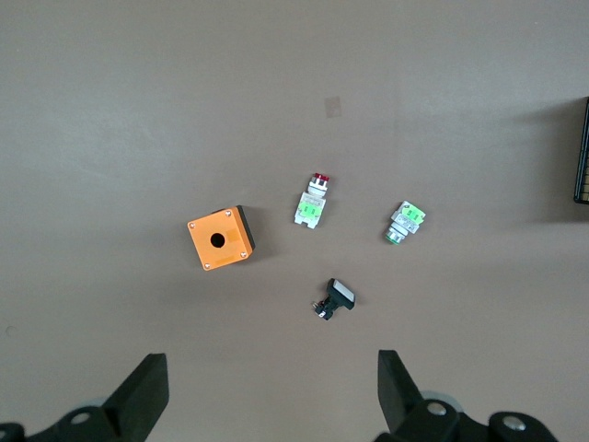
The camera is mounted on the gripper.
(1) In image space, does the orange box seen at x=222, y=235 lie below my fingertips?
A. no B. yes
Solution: A
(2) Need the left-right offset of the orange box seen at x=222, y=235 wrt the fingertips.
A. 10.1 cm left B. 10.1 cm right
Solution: A
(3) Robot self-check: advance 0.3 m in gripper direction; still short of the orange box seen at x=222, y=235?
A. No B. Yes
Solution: B
